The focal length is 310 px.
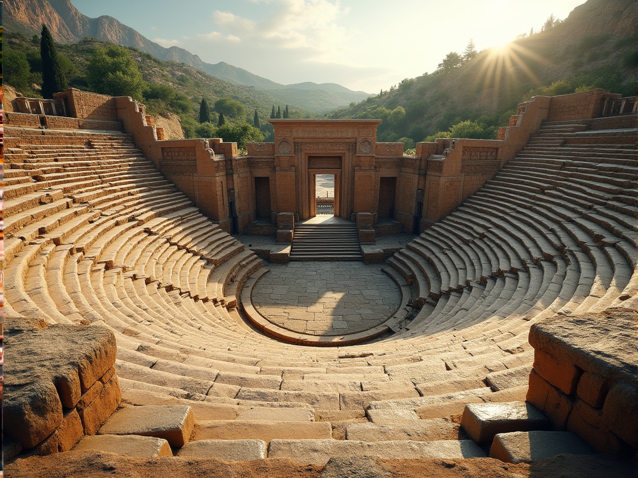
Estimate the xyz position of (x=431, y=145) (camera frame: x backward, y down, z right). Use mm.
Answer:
(-16408, -4941, 5895)

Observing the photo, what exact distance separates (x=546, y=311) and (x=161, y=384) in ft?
23.8

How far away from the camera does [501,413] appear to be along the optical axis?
3033 millimetres

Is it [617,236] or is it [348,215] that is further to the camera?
[348,215]

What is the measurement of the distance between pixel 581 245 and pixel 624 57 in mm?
44199

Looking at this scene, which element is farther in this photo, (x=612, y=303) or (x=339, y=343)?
(x=339, y=343)

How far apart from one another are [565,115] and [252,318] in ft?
60.7

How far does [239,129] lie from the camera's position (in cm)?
3827

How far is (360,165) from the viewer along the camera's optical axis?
17.0 meters

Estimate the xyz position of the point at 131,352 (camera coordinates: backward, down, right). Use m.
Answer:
(-5.07, 1.85, -3.05)

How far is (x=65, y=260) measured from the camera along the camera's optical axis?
7898 millimetres

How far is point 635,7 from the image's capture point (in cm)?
4001

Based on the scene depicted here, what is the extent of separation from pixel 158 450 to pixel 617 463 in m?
3.56

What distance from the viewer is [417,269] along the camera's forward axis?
43.6 ft

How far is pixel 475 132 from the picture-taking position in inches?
1552

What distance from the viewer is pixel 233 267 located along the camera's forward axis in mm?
13139

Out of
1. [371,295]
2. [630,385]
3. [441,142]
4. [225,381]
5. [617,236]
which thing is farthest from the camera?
[441,142]

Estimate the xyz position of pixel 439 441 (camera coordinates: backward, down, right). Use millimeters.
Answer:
(-2937, 1905, 1137)

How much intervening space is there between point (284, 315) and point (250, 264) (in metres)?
3.89

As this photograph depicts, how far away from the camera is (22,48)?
39.9 meters

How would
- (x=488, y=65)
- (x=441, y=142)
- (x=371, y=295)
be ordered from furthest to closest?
(x=488, y=65), (x=441, y=142), (x=371, y=295)

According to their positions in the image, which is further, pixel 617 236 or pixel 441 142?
pixel 441 142

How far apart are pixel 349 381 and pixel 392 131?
6854cm
